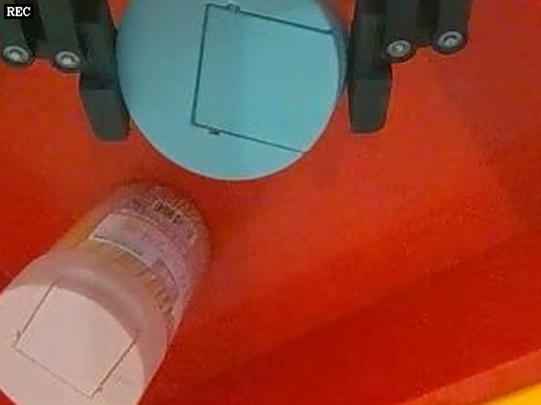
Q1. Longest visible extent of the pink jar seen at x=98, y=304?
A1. roughly 9 centimetres

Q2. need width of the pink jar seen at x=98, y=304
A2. roughly 4 centimetres

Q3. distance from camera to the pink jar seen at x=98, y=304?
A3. roughly 19 centimetres

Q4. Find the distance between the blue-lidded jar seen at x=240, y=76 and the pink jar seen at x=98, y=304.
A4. roughly 7 centimetres

